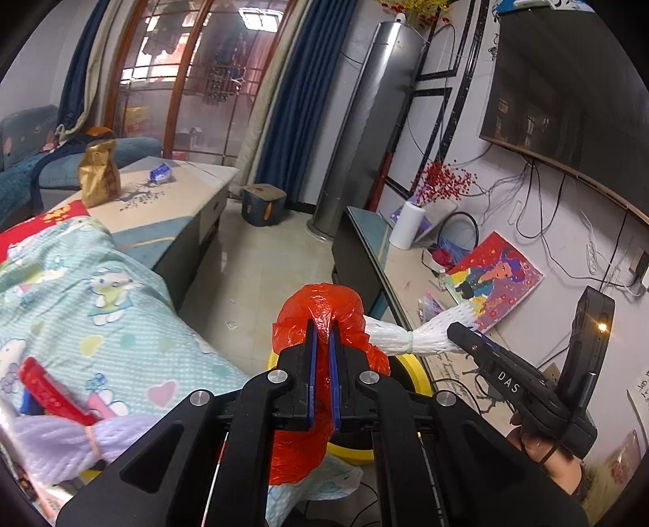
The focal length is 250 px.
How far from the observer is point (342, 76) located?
157.7 cm

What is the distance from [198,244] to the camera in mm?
1052

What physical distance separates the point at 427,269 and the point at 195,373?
36.02 inches

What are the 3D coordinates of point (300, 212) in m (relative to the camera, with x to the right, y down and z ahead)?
(-0.195, -0.479, 2.183)

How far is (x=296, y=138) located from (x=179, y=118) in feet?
3.998

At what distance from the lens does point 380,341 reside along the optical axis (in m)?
0.223

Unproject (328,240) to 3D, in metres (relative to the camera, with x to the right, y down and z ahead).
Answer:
(0.046, -0.198, 1.875)

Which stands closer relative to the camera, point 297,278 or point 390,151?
point 297,278

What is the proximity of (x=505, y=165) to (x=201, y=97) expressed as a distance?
2379 millimetres

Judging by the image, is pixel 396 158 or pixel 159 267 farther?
pixel 396 158

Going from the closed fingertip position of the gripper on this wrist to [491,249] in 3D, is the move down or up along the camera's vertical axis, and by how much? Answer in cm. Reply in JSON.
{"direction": "up", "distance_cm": 9.8}

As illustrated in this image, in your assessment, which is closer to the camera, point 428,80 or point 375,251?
point 375,251

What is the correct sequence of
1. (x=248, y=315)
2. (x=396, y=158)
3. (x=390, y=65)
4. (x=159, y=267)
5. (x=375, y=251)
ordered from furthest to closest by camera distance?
(x=396, y=158), (x=390, y=65), (x=248, y=315), (x=375, y=251), (x=159, y=267)

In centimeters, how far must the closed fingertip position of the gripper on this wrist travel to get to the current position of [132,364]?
22.5

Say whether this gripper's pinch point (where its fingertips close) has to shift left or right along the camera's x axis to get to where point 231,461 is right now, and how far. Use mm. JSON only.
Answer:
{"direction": "left", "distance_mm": 20}

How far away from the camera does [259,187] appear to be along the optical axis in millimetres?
1792

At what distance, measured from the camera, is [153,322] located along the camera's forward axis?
0.246 metres

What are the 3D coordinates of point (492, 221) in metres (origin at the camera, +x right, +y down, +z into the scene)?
(0.665, -0.177, 0.800)

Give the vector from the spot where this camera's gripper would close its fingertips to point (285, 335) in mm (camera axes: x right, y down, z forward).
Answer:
(-20, 3, 2)

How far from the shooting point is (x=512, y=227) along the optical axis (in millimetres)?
700

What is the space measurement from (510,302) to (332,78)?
1.927 meters

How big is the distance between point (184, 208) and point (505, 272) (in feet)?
3.853

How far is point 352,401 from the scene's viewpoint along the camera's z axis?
0.226 feet

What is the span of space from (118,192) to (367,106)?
1533mm

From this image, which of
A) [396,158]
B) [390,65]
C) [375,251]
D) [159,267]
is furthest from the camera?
[396,158]

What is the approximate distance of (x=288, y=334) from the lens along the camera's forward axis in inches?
5.16

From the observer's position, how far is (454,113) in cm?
103.7
